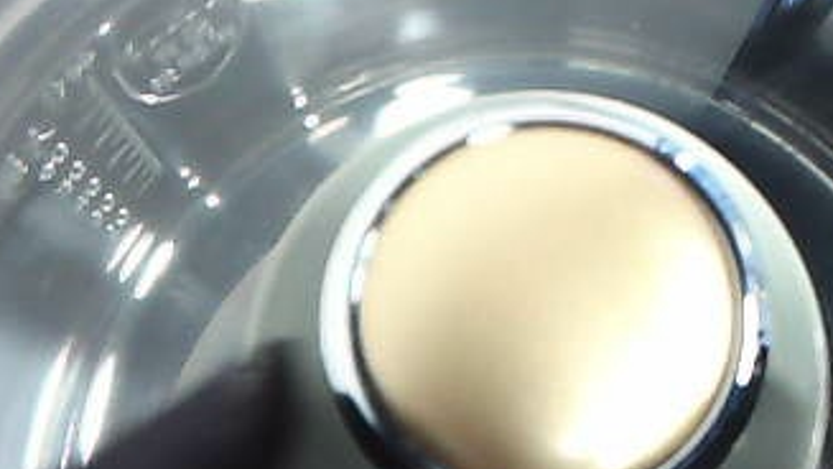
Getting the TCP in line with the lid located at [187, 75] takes 3 inches left and 0 inches up.
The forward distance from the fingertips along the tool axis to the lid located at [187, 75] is 4 inches.
